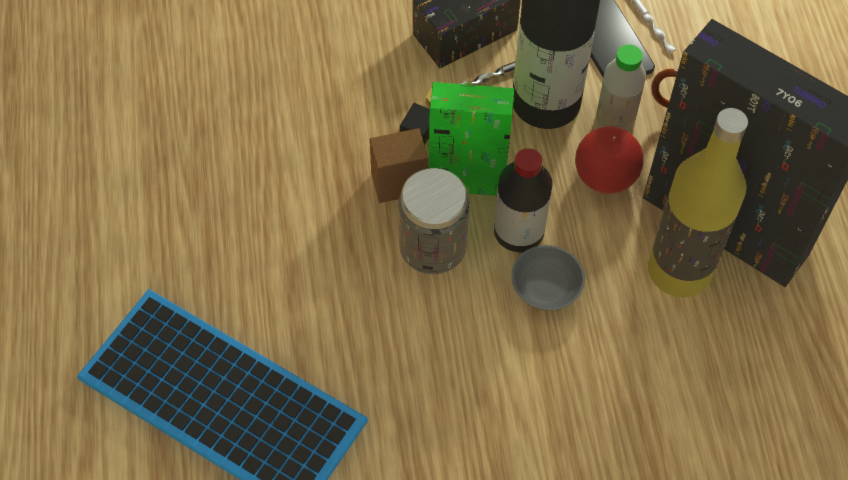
What is the depth value of the box @ 773,147 in feet?

4.6

Checking: how far is the spot at 744,437 from my camera right now in feet?

4.9

What's the camera depth reading for the bowl @ 548,277 in feet?

5.2

For this image, is the bottle @ 522,202 less than 8 feet away from the camera? Reply YES or NO.

YES

Is the spot at 423,172 less than 2.6 feet away from where the picture was taken? Reply YES or NO.

NO

